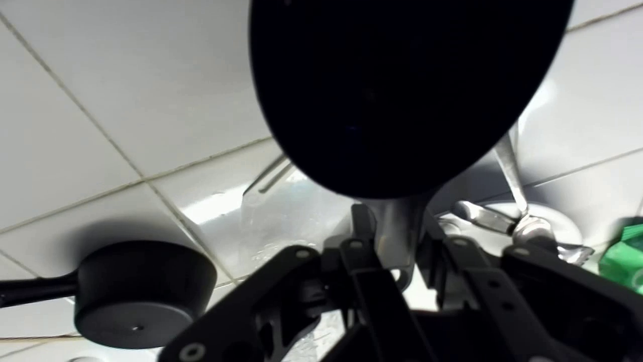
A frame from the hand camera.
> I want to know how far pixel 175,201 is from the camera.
22.8 centimeters.
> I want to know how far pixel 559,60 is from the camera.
20.4 centimeters.
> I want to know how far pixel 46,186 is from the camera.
20.6 centimeters.
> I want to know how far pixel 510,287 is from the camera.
9.7 centimeters.
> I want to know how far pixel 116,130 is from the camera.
19.2 centimeters.
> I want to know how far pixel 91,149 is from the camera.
19.6 centimeters.
